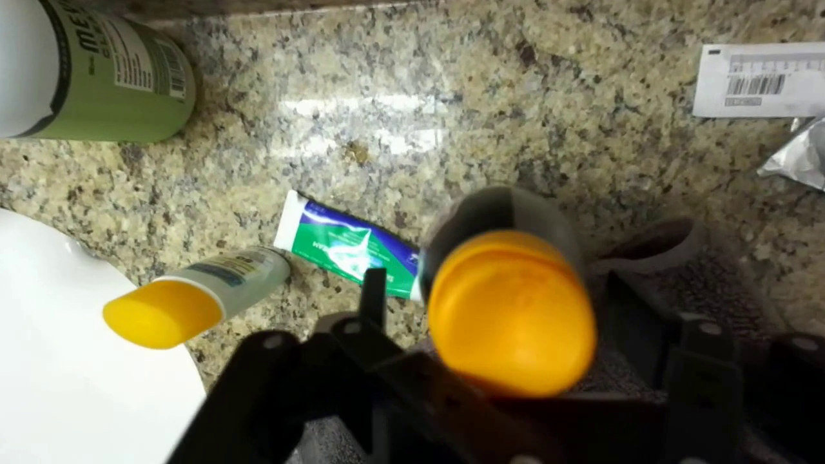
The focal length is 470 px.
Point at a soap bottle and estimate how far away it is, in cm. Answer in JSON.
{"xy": [116, 77], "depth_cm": 21.6}
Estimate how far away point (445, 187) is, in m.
0.27
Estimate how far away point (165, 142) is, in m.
0.29
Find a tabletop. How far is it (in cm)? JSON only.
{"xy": [593, 96], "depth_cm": 25.1}
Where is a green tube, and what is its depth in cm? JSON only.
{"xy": [351, 244], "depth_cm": 27.3}
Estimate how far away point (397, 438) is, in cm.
10.1
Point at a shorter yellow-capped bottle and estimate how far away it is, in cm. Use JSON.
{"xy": [200, 296], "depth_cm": 20.7}
